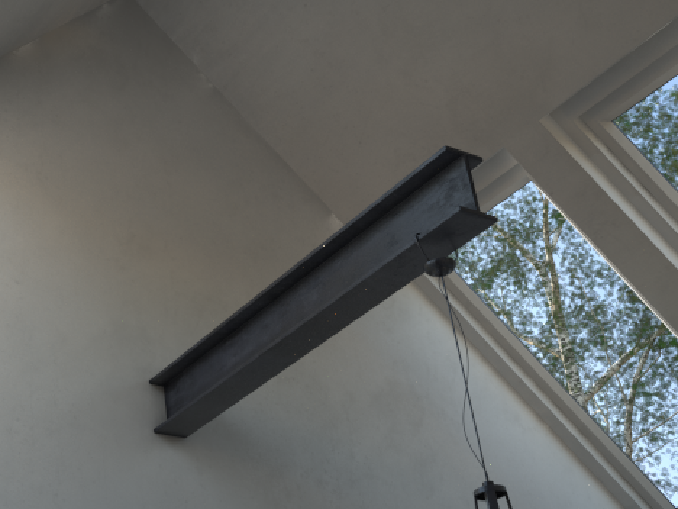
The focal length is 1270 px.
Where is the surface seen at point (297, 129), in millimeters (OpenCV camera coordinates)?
(-177, -530, 5538)

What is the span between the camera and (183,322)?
189 inches

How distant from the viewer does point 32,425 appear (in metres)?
4.15

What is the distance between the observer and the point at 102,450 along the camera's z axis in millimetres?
4279

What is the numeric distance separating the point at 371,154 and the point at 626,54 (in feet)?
3.62

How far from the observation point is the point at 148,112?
17.3 ft

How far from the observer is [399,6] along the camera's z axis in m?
5.06

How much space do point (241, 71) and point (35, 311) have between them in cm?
162

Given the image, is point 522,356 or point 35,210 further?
point 522,356

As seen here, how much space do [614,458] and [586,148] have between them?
1.51 metres

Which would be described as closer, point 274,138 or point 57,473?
point 57,473

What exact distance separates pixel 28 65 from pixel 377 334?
71.5 inches

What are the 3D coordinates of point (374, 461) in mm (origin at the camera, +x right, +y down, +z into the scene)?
(127, 815, 5078)

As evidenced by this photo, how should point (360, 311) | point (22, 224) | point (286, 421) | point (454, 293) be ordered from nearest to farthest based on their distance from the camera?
point (360, 311) < point (22, 224) < point (286, 421) < point (454, 293)

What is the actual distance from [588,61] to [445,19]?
54 cm

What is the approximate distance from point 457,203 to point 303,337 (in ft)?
2.28

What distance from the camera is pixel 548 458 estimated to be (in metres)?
5.75

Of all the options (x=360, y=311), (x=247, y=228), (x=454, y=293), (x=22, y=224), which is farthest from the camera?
(x=454, y=293)

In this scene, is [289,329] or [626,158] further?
[626,158]

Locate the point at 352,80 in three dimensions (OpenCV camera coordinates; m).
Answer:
(0.05, -0.70, 5.31)

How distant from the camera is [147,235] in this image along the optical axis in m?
4.91

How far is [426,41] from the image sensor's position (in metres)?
5.09

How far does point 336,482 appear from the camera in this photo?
4.90 meters
